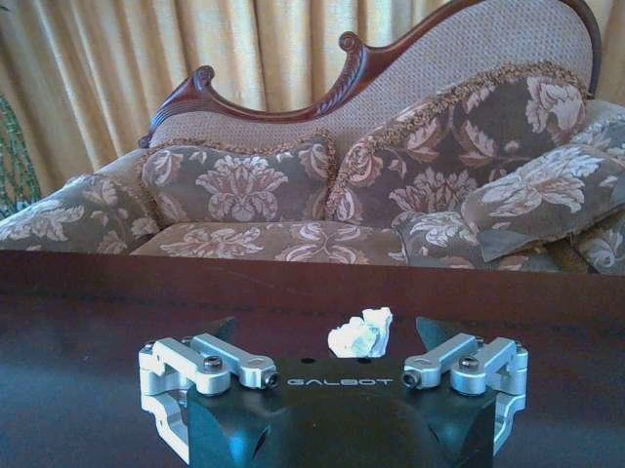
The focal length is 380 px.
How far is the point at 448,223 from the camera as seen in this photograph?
3.231 ft

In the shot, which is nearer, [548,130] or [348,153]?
[548,130]

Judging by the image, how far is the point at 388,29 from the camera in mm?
1690

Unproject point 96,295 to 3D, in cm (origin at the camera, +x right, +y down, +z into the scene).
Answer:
(-19.4, 5.5, 34.6)

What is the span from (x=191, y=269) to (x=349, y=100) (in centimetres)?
119.1

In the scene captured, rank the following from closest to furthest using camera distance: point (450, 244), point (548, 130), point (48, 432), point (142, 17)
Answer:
point (48, 432)
point (450, 244)
point (548, 130)
point (142, 17)

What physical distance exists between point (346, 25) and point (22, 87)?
1.85 metres

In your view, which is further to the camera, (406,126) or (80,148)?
(80,148)

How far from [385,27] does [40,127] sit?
206.0cm

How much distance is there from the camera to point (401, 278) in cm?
34.1

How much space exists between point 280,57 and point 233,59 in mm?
242

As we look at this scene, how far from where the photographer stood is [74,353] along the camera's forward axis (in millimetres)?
286

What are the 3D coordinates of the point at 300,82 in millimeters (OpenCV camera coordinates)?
(-41, -771, 1911)

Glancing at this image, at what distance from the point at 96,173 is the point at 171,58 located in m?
0.89

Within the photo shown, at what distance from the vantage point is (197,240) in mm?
1256

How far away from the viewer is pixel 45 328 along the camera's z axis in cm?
31.4

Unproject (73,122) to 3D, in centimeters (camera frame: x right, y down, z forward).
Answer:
(-137.5, -66.7, 222.1)

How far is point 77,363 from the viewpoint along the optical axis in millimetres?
277

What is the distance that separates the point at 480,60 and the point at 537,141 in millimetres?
336

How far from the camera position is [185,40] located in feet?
6.27

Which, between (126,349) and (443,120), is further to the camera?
(443,120)

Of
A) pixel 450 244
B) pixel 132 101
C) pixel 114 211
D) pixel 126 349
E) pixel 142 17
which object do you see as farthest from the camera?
pixel 132 101

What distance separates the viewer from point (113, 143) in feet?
7.18
